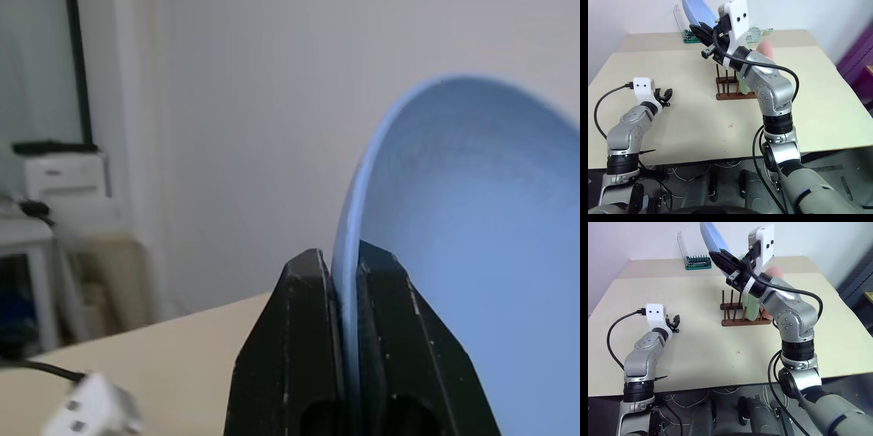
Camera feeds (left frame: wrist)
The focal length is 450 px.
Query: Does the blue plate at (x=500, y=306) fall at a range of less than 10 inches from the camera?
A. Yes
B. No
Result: A.
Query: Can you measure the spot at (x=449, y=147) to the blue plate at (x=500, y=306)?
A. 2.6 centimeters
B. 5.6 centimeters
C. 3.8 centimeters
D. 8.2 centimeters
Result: B.
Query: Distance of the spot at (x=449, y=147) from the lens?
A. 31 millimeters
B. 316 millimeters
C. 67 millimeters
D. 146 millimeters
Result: D.
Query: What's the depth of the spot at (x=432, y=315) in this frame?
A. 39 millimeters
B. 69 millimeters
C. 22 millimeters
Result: B.
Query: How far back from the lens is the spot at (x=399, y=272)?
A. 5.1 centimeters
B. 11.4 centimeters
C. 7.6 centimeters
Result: C.
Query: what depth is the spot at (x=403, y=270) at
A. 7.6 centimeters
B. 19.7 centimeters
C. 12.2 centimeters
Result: A.
